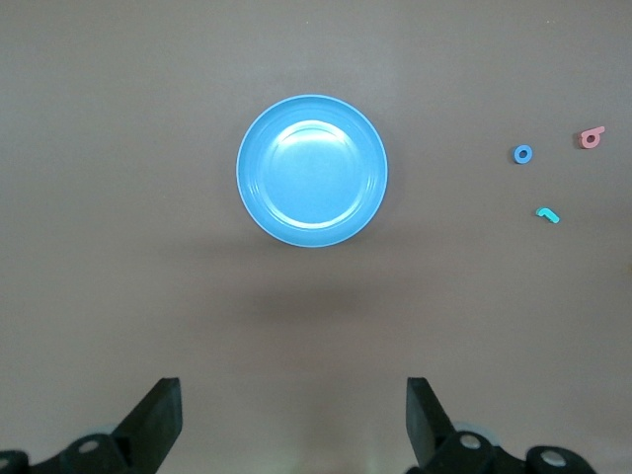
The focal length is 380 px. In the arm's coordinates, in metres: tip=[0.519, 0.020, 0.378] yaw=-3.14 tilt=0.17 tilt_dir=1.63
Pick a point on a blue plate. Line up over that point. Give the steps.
Blue plate: at (312, 168)
Spot straight below the gripper: (308, 217)
Offset right in the picture ≈ 0.006 m
Offset up in the picture ≈ 0.067 m
Picture right, in the arm's axes = (cos(yaw), sin(yaw)) = (cos(-3.14), sin(-3.14)) = (-1.000, -0.002)
Picture up, in the arm's axes = (-sin(yaw), cos(yaw)) = (0.002, -1.000)
Move = offset right * picture right + offset up * picture up = 0.006 * (-1.000, -0.002) + 0.067 * (0.002, -1.000) = (-0.006, -0.067) m
Target = tip + move = (0.519, 0.020) + (-0.006, -0.067) = (0.513, -0.047) m
Distance to move = sqrt((-0.006)^2 + (-0.067)^2) = 0.067 m
Lined up to begin with (within 0.02 m)? 0.067 >= 0.02, so no
